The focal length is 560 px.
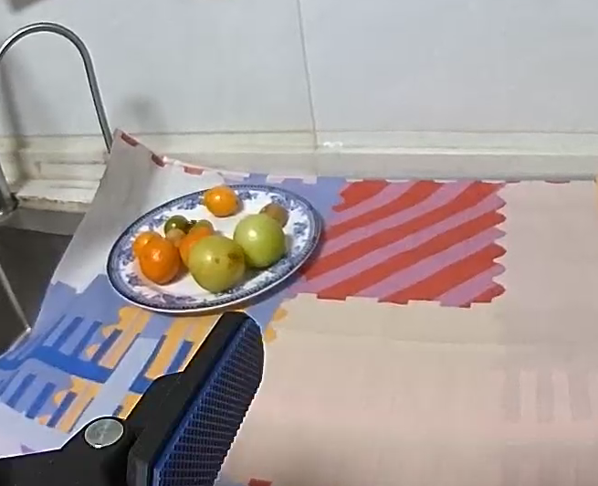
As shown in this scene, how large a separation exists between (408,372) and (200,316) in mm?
187

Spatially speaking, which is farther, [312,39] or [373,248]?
[312,39]

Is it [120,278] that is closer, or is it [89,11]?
[120,278]

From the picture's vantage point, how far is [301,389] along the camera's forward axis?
0.393 metres

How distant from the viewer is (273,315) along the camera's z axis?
1.535 ft

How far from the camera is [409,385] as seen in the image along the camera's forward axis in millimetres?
376

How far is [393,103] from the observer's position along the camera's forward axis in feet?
1.889

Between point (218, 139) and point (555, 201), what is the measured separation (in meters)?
0.397

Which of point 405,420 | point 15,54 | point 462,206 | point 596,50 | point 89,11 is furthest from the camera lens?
point 15,54

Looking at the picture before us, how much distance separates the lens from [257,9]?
0.567 m

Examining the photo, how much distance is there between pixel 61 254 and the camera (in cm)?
65.3

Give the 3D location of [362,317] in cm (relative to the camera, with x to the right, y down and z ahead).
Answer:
(5.0, 6.0, 44.7)

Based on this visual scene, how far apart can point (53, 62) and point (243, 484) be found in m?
0.622

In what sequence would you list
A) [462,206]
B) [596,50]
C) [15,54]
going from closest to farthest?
1. [596,50]
2. [462,206]
3. [15,54]

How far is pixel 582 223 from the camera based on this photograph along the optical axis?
489mm

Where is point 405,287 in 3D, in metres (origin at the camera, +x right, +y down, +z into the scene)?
(0.089, 0.038, 0.466)

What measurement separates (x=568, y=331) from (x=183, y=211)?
42.4cm

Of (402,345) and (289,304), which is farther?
(289,304)

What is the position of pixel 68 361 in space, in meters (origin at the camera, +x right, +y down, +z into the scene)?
(-0.204, 0.105, 0.454)

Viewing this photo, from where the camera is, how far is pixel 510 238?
1.619 ft

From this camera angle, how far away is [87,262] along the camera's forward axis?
591mm

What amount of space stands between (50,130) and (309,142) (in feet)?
1.370

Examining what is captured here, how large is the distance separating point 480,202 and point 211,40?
349mm
